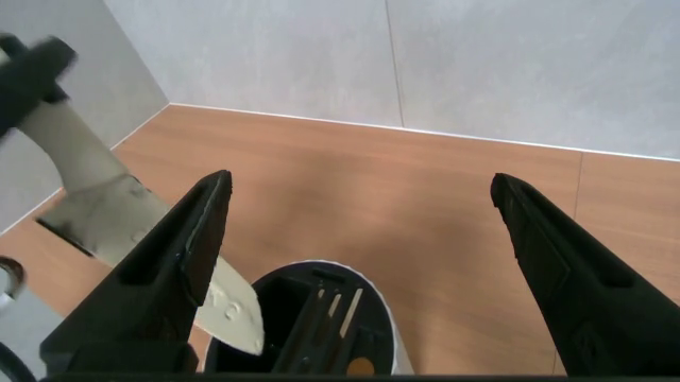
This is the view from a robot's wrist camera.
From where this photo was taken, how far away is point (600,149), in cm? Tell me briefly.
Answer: Approximately 55.0 cm.
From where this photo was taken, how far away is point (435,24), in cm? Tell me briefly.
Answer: Approximately 52.9 cm.
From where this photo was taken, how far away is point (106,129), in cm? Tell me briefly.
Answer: Approximately 93.6 cm.
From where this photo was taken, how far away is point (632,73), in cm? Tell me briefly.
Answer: Approximately 45.7 cm.
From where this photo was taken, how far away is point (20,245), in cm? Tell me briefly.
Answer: Approximately 80.6 cm.
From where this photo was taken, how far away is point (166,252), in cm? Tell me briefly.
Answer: Approximately 8.6 cm.
